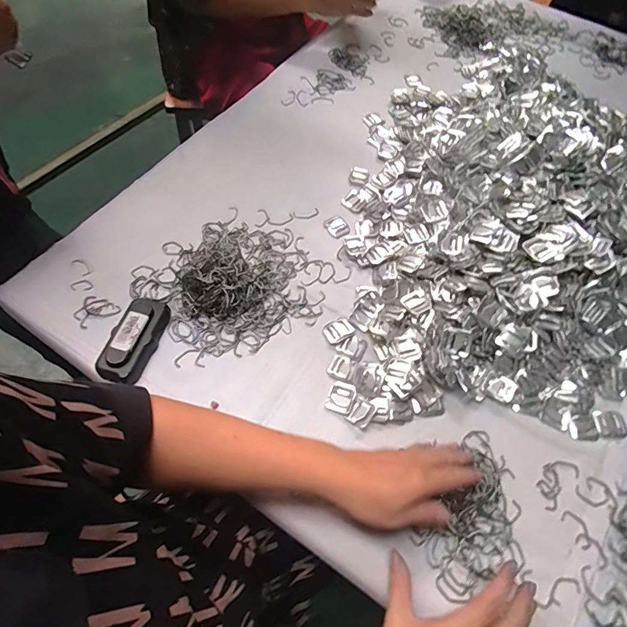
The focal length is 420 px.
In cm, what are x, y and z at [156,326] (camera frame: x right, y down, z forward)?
(-19.1, 1.6, 50.7)

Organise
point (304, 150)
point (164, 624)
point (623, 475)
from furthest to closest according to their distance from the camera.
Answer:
point (304, 150)
point (623, 475)
point (164, 624)

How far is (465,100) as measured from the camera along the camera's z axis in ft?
2.598

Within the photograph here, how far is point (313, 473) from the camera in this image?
0.365 metres

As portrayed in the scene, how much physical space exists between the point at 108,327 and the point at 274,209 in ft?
0.937

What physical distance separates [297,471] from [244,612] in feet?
0.501

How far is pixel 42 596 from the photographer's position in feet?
0.611

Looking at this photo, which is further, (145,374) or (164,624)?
(145,374)

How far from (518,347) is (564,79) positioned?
0.688 metres

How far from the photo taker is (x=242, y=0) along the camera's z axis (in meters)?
0.830

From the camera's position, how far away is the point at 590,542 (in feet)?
1.388

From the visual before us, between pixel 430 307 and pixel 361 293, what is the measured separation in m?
0.091

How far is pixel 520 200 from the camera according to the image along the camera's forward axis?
0.557m

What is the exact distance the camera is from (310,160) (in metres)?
0.686

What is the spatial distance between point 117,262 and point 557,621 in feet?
2.084

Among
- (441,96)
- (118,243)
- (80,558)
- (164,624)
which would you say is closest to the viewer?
(80,558)

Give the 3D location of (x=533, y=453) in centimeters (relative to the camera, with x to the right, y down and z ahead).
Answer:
(24.5, 15.6, 46.4)

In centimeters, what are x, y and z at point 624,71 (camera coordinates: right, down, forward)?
(66.0, -51.3, 88.4)

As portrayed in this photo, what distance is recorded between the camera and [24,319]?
512 mm

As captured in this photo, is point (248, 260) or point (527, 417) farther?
point (248, 260)

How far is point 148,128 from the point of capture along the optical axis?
146.0 cm

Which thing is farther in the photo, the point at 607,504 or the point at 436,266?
the point at 436,266

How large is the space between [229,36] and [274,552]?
98.0cm
